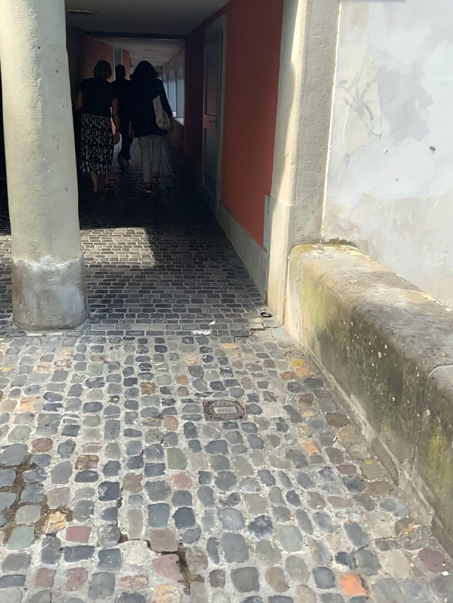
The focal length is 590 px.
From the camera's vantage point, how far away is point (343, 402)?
2.88 metres

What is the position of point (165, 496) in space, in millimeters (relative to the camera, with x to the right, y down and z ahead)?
(-230, 738, 2260)

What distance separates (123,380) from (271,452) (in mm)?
913

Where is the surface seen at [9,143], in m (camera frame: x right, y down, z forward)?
(-1.22, -0.89, 3.28)

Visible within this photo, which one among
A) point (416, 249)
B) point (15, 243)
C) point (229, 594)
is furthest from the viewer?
point (416, 249)

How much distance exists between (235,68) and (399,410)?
3.51 m

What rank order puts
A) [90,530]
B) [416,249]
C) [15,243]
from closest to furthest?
[90,530] → [15,243] → [416,249]

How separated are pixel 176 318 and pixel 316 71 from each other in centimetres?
173

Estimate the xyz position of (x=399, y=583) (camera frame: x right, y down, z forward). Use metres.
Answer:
(0.56, 0.90, 1.94)

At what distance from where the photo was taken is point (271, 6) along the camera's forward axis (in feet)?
12.8

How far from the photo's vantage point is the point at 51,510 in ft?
7.04

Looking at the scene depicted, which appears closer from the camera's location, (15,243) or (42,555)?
(42,555)

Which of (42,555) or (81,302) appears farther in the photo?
(81,302)

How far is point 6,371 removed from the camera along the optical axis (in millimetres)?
3081

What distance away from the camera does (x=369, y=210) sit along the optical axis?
3656 mm

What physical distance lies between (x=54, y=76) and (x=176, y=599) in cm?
265

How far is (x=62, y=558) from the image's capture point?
1.94 metres

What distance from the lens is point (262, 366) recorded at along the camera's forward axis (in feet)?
10.8

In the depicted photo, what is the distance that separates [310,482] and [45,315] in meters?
1.94

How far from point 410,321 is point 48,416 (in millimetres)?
1654

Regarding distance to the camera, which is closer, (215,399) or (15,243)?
(215,399)

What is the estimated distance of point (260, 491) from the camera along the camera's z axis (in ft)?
7.64

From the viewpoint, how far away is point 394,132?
11.5 feet
